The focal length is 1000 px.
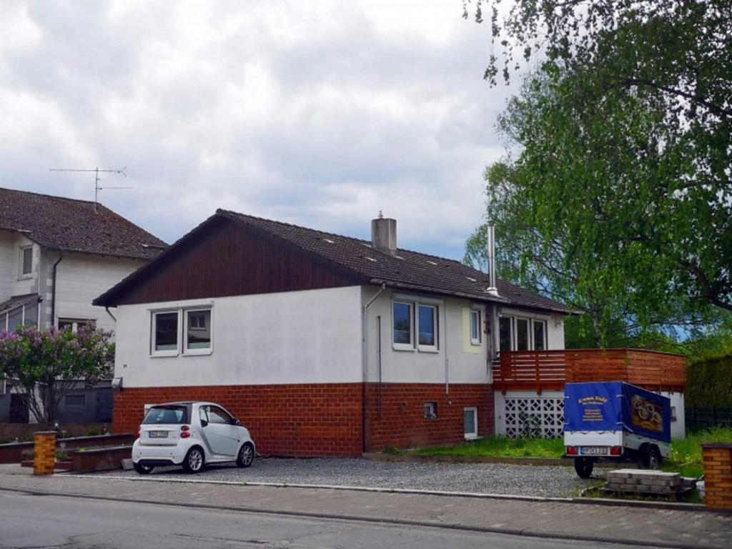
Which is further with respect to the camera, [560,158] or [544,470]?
[544,470]

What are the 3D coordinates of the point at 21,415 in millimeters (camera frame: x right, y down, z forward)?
(-12776, 5230, 36969)

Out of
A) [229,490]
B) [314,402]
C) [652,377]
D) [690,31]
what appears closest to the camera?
[690,31]

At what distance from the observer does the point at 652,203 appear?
1477cm

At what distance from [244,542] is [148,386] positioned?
59.8 ft

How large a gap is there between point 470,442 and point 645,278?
46.7 feet

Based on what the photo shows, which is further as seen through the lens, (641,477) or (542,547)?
(641,477)

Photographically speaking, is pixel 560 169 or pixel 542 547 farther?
pixel 560 169

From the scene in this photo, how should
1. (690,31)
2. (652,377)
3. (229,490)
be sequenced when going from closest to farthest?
(690,31) < (229,490) < (652,377)

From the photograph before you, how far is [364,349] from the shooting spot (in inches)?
985

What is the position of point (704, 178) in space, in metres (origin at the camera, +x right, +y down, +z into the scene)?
(4.91, -1.39, 14.47)

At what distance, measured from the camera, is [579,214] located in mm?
15086

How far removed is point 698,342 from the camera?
4334cm

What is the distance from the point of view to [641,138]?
50.2 ft

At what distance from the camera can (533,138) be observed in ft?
53.8

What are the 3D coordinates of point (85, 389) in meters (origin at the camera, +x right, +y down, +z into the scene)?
(-10.58, 4.33, 37.62)

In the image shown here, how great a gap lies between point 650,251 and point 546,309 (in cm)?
1956

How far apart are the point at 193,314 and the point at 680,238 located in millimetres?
17291

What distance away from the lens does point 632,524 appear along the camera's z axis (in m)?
13.2

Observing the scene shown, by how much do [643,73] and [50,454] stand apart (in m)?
15.5

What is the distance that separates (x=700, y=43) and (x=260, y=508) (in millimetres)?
9723

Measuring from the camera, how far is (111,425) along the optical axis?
1346 inches

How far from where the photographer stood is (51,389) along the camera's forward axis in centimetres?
3378
